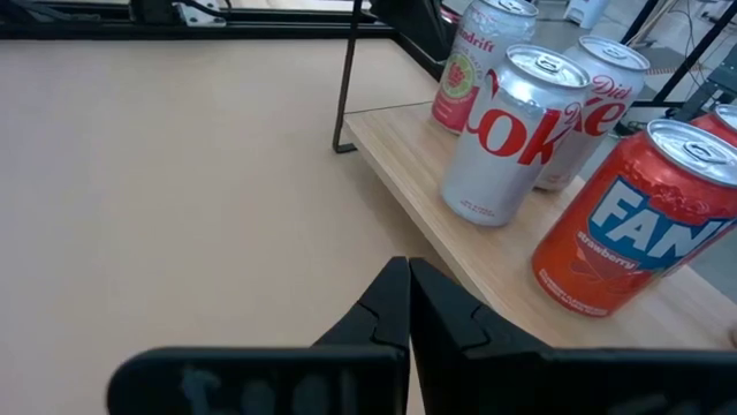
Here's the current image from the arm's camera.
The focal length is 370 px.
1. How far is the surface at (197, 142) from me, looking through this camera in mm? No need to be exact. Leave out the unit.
380
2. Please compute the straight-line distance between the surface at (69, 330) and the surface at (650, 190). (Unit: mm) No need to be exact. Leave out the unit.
340
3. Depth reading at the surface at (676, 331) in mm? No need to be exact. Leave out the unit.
257
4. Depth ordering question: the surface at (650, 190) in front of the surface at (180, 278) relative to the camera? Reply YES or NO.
YES.
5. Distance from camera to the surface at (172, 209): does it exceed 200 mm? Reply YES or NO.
YES.
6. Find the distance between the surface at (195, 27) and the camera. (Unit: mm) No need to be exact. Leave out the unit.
530
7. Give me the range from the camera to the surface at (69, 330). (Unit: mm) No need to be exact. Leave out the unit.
231
